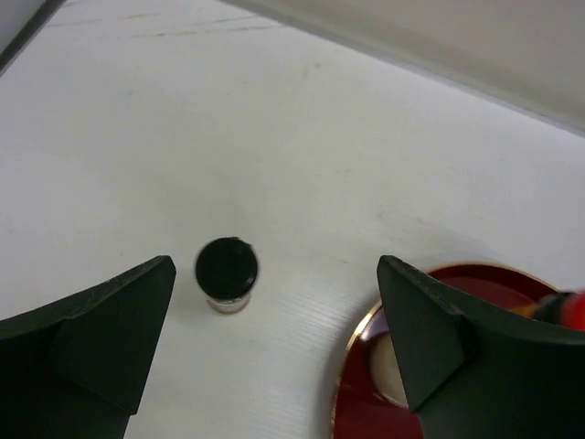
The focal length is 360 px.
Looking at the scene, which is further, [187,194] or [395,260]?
[187,194]

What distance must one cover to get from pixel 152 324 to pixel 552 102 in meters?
0.566

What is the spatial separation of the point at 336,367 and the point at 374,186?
192 mm

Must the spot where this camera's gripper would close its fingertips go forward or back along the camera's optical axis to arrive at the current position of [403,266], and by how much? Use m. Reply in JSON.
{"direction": "back", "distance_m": 0.025}

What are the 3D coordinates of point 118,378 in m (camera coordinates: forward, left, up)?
(0.102, 0.048, -0.044)

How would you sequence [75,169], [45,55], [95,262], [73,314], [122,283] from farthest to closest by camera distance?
[45,55]
[75,169]
[95,262]
[122,283]
[73,314]

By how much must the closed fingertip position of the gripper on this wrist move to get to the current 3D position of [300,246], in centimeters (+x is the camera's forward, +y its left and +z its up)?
(20.4, -1.9, -0.5)

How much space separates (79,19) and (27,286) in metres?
0.318

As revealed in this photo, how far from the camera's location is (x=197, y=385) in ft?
0.973

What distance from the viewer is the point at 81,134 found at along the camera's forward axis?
1.192 ft

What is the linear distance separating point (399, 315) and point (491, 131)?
16.74 inches

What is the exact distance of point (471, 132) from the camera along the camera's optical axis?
44.3 centimetres

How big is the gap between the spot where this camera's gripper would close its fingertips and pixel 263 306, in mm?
188

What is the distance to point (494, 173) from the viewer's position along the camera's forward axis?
1.393ft

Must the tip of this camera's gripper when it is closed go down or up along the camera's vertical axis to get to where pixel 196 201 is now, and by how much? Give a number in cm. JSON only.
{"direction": "up", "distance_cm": 3.9}

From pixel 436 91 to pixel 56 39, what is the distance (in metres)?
0.463

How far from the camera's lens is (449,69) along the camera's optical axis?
18.87 inches

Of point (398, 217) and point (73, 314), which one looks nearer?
point (73, 314)

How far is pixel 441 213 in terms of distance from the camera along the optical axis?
39.3cm

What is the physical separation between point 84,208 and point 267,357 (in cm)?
22.0

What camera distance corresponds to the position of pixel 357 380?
314mm

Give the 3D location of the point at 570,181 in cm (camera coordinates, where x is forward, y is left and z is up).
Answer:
(43.9, -35.5, 5.4)

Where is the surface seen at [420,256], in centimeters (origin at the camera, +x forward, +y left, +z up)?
(37.0, -14.0, -3.3)

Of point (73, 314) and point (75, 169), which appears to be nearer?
point (73, 314)

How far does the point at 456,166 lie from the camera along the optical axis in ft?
1.375

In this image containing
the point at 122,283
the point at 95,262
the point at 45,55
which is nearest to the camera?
the point at 122,283

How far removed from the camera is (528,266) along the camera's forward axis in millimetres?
385
